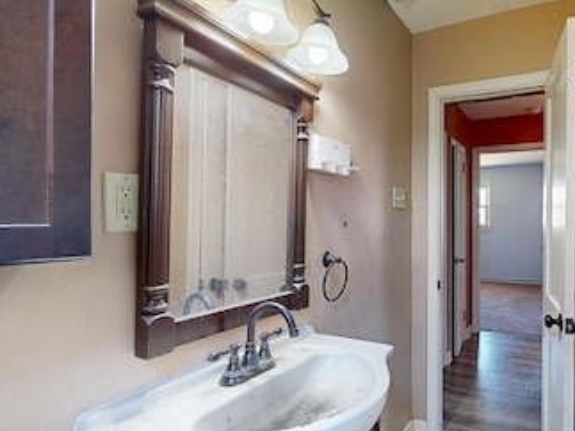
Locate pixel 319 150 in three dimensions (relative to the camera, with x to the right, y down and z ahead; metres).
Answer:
(0.15, -0.25, 1.47)

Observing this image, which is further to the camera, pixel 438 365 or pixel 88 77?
pixel 438 365

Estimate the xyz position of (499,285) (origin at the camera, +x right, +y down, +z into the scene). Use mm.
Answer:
(4021, 1338, 6364)

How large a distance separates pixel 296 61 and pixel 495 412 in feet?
8.01

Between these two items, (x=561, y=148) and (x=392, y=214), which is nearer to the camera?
(x=561, y=148)

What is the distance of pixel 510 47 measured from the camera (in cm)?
186

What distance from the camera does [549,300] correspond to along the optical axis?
4.93 feet

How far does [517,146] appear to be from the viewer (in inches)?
141

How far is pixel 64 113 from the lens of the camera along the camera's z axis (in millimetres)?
713

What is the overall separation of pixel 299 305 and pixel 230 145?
593 millimetres

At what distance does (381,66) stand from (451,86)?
494mm

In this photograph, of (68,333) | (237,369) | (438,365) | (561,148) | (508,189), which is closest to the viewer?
(68,333)

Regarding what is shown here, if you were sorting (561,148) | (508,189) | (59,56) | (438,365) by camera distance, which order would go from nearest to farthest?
1. (59,56)
2. (561,148)
3. (438,365)
4. (508,189)

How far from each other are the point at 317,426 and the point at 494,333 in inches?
153

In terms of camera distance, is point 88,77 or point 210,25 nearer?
point 88,77

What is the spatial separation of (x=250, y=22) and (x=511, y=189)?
6.89 metres

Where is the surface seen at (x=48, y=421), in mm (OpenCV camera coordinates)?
(-418, 391, 876)

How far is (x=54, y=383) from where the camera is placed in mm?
882

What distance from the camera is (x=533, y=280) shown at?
6193 millimetres

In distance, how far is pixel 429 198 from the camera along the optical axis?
7.02 feet

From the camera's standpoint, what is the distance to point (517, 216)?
6.40m

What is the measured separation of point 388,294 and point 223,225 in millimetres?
1118

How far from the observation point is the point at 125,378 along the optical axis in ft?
3.21
